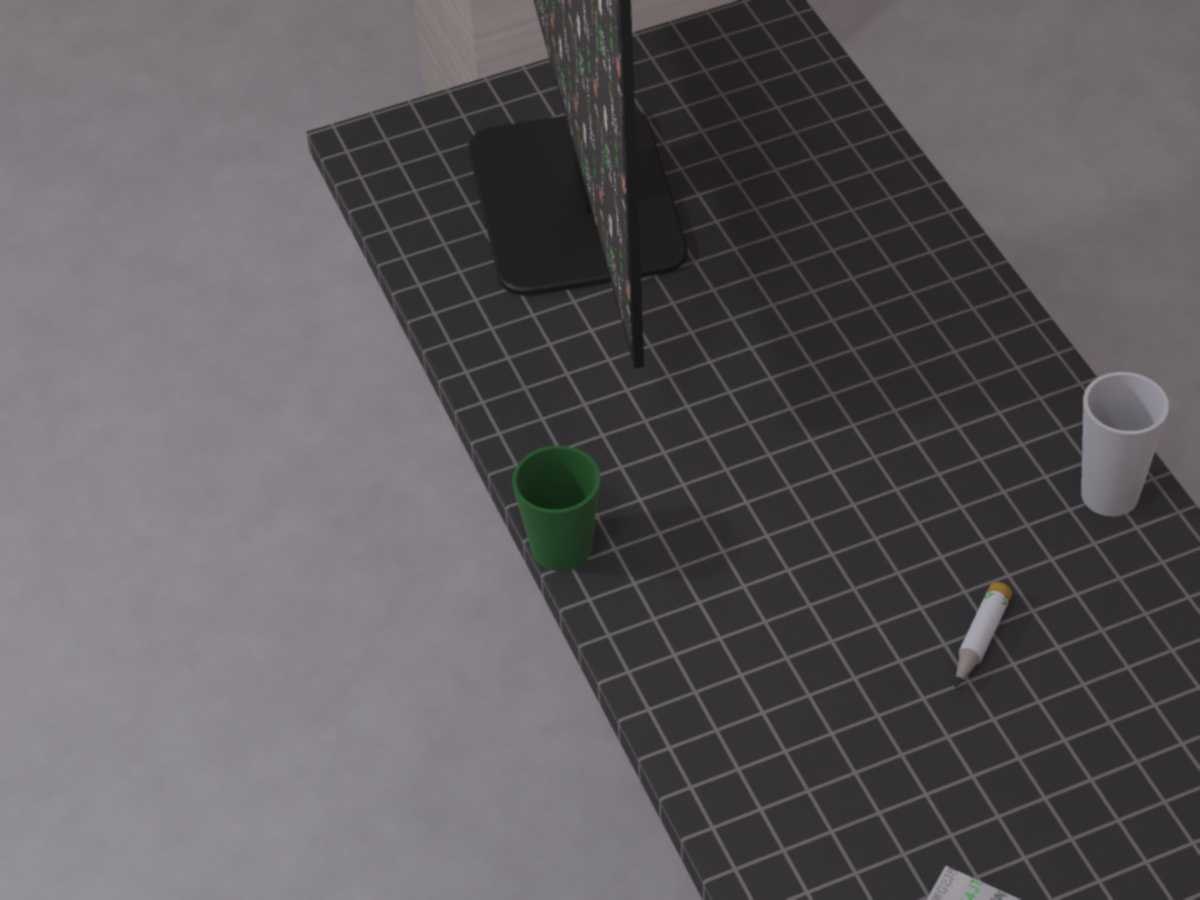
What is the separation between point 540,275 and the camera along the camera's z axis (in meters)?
2.218

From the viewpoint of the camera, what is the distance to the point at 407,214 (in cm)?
229.0

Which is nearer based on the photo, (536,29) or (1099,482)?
(1099,482)

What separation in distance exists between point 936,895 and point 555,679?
1.018 meters

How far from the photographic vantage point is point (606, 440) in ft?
6.890

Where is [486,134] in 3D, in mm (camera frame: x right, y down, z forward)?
(-105, -293, 2343)

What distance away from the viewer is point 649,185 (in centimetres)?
228.9

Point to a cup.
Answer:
(558,504)

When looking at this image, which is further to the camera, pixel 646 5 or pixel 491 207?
pixel 646 5

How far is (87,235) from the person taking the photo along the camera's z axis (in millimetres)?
3244

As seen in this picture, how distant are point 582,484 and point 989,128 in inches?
58.49

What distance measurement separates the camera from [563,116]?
7.729 ft

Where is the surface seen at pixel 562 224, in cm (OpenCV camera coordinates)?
(-3.4, -20.2, 225.9)

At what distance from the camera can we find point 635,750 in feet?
6.217

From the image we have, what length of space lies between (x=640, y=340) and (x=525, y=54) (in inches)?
46.30

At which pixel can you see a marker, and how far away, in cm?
[982, 629], 193.4 cm

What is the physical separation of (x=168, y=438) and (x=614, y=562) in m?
1.127

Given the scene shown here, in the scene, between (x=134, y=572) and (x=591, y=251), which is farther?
(x=134, y=572)

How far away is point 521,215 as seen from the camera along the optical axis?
2269 millimetres
